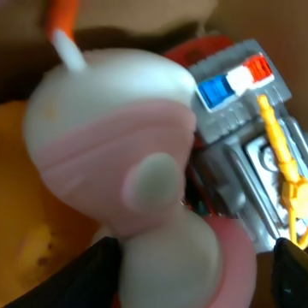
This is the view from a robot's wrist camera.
Input: Check whether the distance from the camera to the surface at column 44, row 109 is below 6.2 inches.
A) Yes
B) No
Output: A
Input: How far does the camera sit from the grey toy vehicle at pixel column 257, row 154?
A) 14.0 inches
B) 2.2 inches
C) 4.0 inches
D) 7.5 inches
Output: C
Input: Roughly how far is the grey toy vehicle at pixel column 257, row 154 from the surface at column 44, row 109 in the actual scene?
A) 2.0 inches
B) 2.9 inches
Output: B
